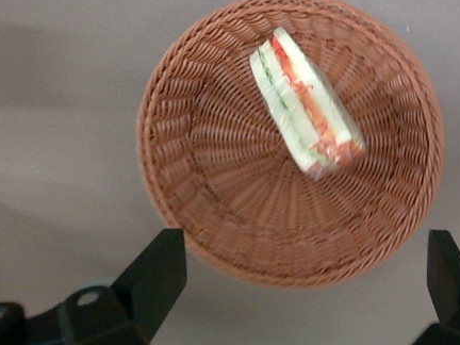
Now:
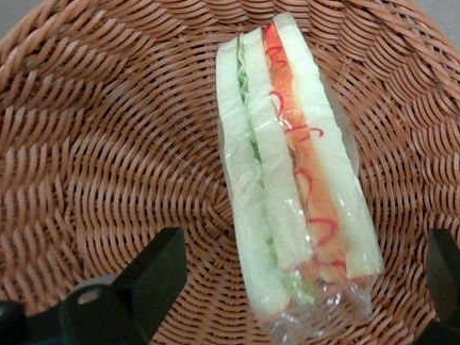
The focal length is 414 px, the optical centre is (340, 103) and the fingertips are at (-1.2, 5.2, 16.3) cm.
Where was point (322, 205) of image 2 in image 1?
[319, 118]
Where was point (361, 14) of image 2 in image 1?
[318, 16]
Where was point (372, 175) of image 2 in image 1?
[357, 102]
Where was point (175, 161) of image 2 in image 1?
[246, 127]
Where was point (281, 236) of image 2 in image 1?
[305, 138]
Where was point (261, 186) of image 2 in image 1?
[290, 119]
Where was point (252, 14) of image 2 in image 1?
[261, 33]
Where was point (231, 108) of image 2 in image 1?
[266, 88]
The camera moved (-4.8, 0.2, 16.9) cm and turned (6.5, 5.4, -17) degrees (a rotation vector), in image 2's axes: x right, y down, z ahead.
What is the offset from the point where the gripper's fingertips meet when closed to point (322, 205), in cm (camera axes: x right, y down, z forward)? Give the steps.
In image 1: (319, 118)
Lens distortion: small
Without the rotation = (319, 118) rotated by (-6.5, -5.4, 17) degrees = (269, 152)
Disparity in x = 269 - 322 = -53 px
Pixels from centre = 269 - 340 = -71 px
Depth = (focal length · move right - pixels from centre · move ahead) / disparity = (414 · (-4.8) - (-71) · 16.9) / (-53) = (-1987.2 - (-1199.9)) / (-53) = -787.3 / (-53) = 14.9 cm
Right of the camera = (x - centre x) · depth / focal length = (322 - 340) · 14.9 / 414 = -0.6 cm
Down from the camera = (y - centre y) · depth / focal length = (205 - 103) · 14.9 / 414 = 3.7 cm
From the fingertips = (right, down, depth) - fingertips = (-0.6, 3.7, 14.9) - (-1.2, 5.2, 16.3) = (0.6, -1.5, -1.4) cm
Would closing now pinch that exact spot? maybe
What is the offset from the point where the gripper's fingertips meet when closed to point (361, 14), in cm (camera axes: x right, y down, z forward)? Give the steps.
In image 1: (318, 16)
Lens distortion: small
Without the rotation = (318, 16) rotated by (-6.5, -5.4, 17) degrees = (299, 55)
Disparity in x = 299 - 361 = -62 px
Pixels from centre = 299 - 340 = -41 px
Depth = (focal length · move right - pixels from centre · move ahead) / disparity = (414 · (-4.8) - (-41) · 16.9) / (-62) = (-1987.2 - (-692.9)) / (-62) = -1294.3 / (-62) = 20.9 cm
Right of the camera = (x - centre x) · depth / focal length = (361 - 340) · 20.9 / 414 = 1.1 cm
Down from the camera = (y - centre y) · depth / focal length = (14 - 103) · 20.9 / 414 = -4.5 cm
From the fingertips = (right, down, depth) - fingertips = (1.1, -4.5, 20.9) - (-1.2, 5.2, 16.3) = (2.3, -9.7, 4.6) cm
Would closing now pinch that exact spot? no
